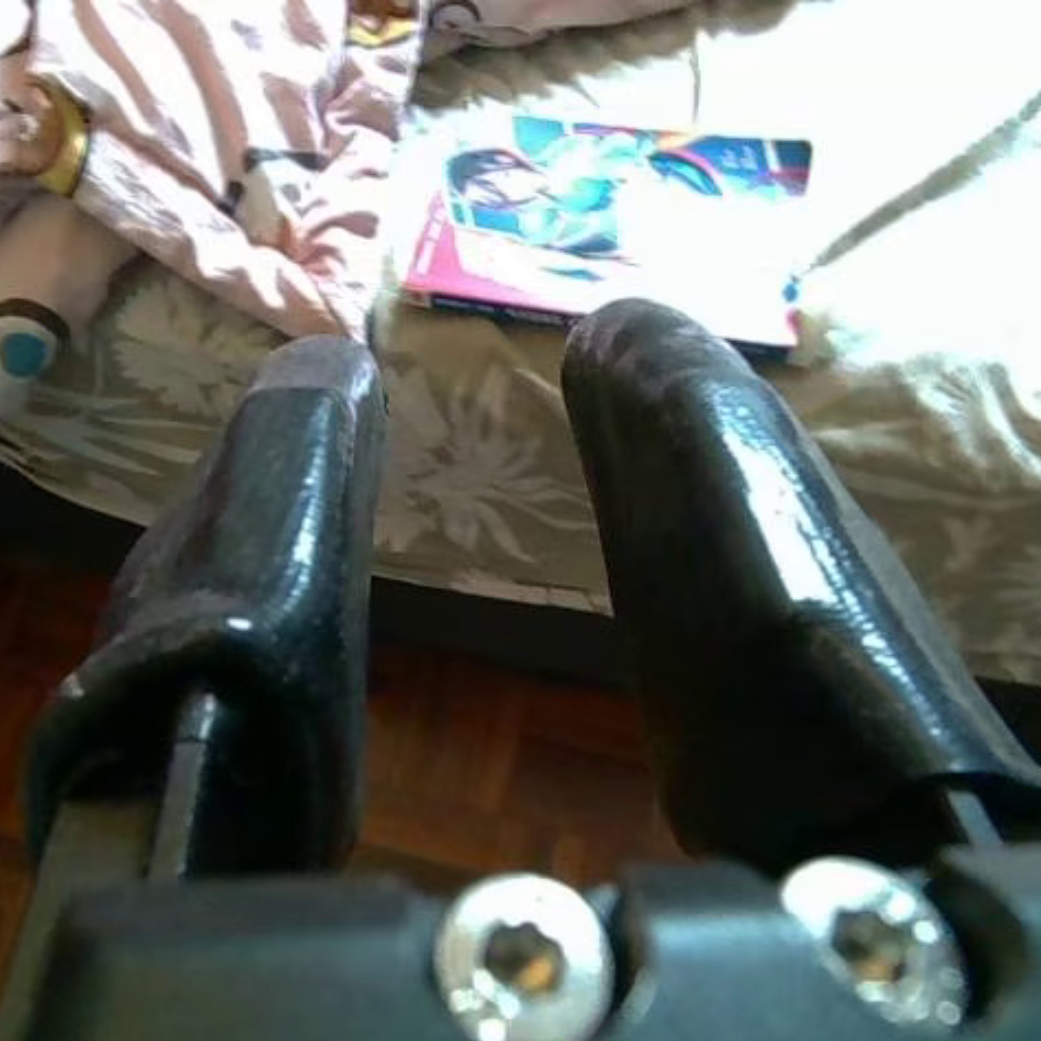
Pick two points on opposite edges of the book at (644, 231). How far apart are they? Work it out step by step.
True size ≈ 20.5 cm
Edge pixels: (429, 211), (796, 246)
Apparent size = √((796 − 429)² + (246 − 211)²) = 369 px
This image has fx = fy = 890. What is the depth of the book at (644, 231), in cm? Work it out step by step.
Distance from the camera = focal length × true size / apparent size = 890 × 20.5 / 369 = 49.4 cm
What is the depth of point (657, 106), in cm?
56.1
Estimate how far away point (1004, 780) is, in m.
0.07
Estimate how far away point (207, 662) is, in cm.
6.8
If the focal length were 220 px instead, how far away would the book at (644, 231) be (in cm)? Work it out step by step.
Distance from the camera = focal length × true size / apparent size = 220 × 20.5 / 369 = 12.2 cm
